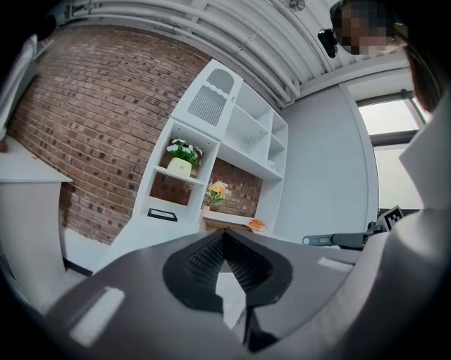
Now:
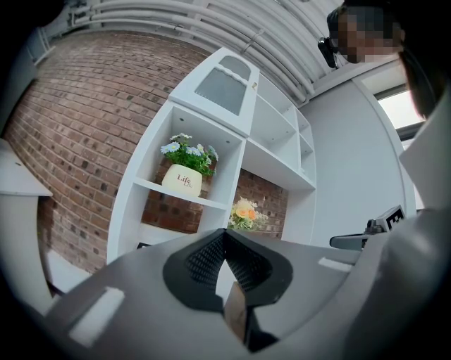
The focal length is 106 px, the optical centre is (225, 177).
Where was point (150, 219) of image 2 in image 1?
[155, 195]
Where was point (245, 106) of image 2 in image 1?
[222, 117]
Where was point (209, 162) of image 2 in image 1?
[196, 156]
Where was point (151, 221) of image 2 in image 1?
[156, 196]
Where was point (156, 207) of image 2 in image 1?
[159, 186]
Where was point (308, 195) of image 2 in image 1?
[276, 183]
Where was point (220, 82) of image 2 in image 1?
[206, 98]
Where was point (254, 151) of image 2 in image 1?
[227, 150]
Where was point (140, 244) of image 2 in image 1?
[150, 209]
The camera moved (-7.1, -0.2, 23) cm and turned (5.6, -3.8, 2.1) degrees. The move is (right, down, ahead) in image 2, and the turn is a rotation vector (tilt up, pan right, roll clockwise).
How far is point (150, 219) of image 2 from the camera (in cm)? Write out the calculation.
Same point in image 1: (155, 195)
Lens distortion: too large to triangulate
Depth: about 44.2 cm
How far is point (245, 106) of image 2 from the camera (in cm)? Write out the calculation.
Same point in image 1: (222, 117)
Lens distortion: too large to triangulate
Depth: about 37.8 cm
